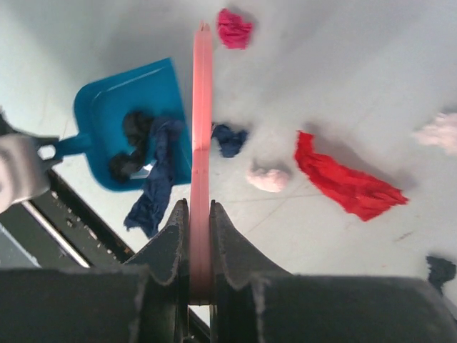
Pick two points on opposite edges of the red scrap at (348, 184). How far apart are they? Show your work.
Real span ≈ 10.6 cm
Opposite edges: (296, 152), (387, 209)
Apparent span = √((387 − 296)² + (209 − 152)²) = 107 px
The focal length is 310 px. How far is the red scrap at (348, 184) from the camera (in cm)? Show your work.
Depth = focal length × real span ÷ apparent span = 310 × 10.6 ÷ 107 = 30.7 cm
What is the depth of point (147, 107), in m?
0.321
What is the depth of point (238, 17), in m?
0.306
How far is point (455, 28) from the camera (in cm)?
26.3
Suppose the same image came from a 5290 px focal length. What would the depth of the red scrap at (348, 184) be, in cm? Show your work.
Depth = focal length × real span ÷ apparent span = 5290 × 10.6 ÷ 107 = 524.1 cm
